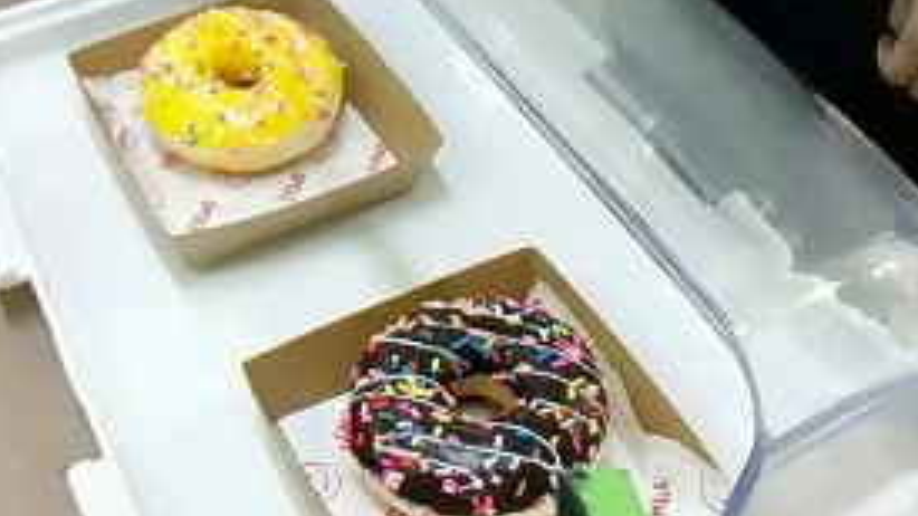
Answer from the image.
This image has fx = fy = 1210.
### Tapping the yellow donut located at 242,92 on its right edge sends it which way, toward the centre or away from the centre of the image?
away from the centre

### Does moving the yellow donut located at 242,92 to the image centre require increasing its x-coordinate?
yes

